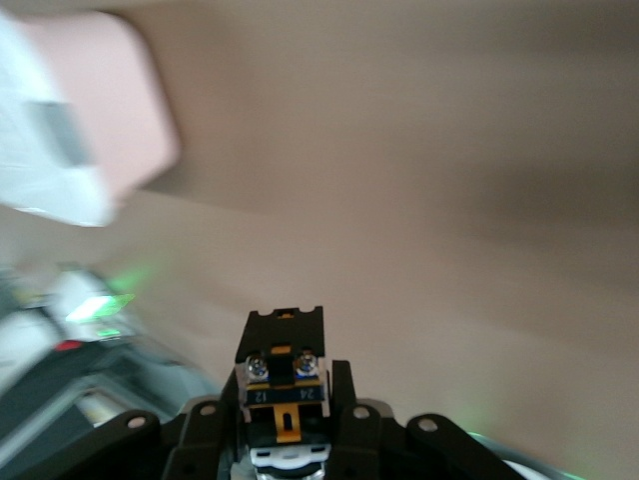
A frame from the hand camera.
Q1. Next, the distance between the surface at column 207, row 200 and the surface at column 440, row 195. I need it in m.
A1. 0.340 meters.

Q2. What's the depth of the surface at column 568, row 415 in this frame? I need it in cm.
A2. 45.1 centimeters.

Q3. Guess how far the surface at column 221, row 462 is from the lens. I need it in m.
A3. 0.095 meters.

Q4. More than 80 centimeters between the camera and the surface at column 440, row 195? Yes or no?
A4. No.

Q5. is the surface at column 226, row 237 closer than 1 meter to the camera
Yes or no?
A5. Yes.

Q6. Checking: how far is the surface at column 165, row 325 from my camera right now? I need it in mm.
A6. 898 millimeters.

